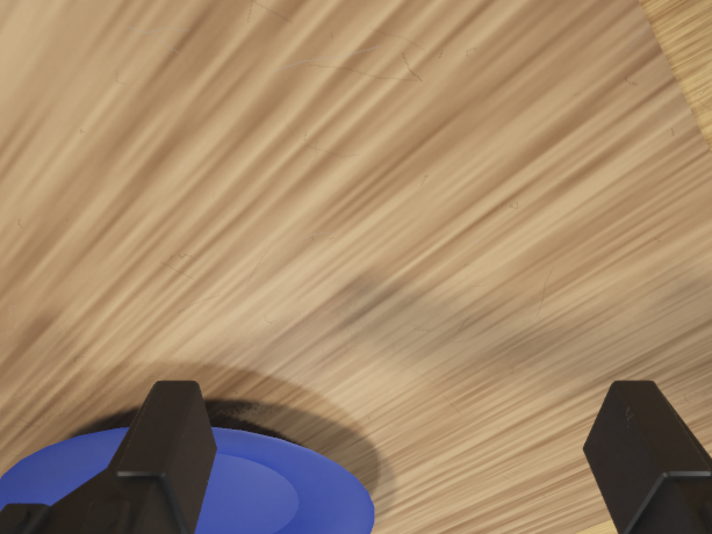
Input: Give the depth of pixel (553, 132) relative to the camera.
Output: It's roughly 13.4 cm from the lens.
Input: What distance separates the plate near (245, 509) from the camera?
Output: It's roughly 24.6 cm from the lens.
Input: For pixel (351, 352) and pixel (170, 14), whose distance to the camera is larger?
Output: Pixel (351, 352) sits farther back.
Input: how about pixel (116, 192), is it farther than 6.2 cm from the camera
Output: yes
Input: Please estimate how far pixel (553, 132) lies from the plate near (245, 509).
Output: Close to 22.4 cm.
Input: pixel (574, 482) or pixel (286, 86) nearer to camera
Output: The nearer one is pixel (286, 86).
